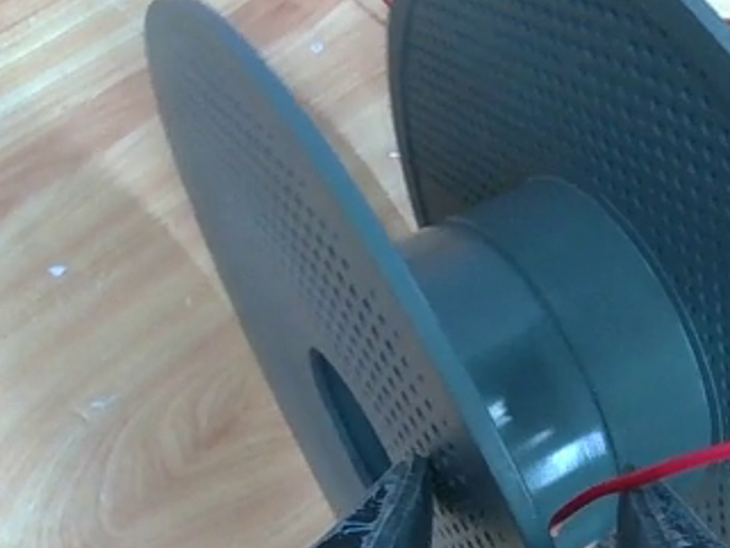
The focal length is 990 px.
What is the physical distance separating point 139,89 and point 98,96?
0.012 metres

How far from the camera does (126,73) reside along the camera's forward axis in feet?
1.019

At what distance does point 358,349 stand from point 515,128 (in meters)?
0.070

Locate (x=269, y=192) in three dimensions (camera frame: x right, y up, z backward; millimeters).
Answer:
(-14, 12, -157)

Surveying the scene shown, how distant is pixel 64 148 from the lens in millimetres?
305

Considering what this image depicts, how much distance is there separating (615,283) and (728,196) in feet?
0.091

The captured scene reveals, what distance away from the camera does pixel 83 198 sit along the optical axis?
305 mm

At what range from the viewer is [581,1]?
0.166 m

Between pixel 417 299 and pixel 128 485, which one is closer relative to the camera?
pixel 417 299

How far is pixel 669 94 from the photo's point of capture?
0.506 ft

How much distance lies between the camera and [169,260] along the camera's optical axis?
30.8cm

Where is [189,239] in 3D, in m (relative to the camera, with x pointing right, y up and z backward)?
(-0.051, 0.009, -0.310)

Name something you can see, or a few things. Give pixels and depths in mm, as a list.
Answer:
- spool [553,317]: 169 mm

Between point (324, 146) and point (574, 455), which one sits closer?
point (324, 146)

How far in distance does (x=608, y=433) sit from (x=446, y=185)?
8.5 centimetres

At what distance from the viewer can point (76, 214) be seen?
30.4 cm

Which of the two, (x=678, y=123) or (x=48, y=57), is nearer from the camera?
(x=678, y=123)

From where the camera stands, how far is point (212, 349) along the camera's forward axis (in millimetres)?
307
